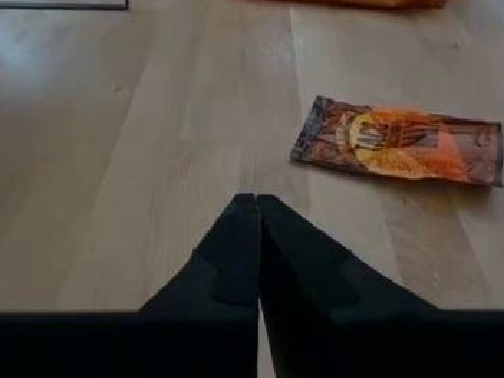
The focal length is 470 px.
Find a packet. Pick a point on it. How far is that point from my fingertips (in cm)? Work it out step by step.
Where the fingertips would meet: at (260, 217), depth ≈ 11.0 cm
Packet: at (359, 138), depth ≈ 31.6 cm
Forward = object depth - fingertip depth = 31.6 - 11.0 = 20.6 cm
Right of the fingertips ≈ 8.7 cm
Down from the fingertips ≈ -1.8 cm
Distance = √(forward² + right² + down²) = √(20.6² + 8.7² + (-1.8)²) = 22.4 cm
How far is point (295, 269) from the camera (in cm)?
7.1
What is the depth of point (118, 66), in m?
0.400
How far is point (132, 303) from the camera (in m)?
0.225
